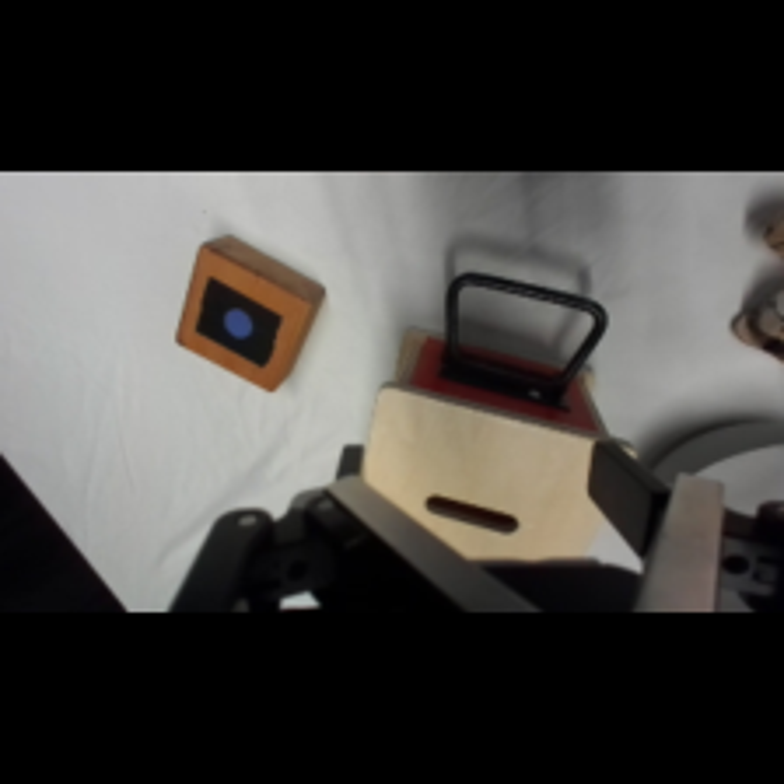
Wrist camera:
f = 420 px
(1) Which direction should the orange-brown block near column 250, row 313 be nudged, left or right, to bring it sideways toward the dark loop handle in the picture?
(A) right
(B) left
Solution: A
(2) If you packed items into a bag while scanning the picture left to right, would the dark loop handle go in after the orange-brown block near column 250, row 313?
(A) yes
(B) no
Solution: A
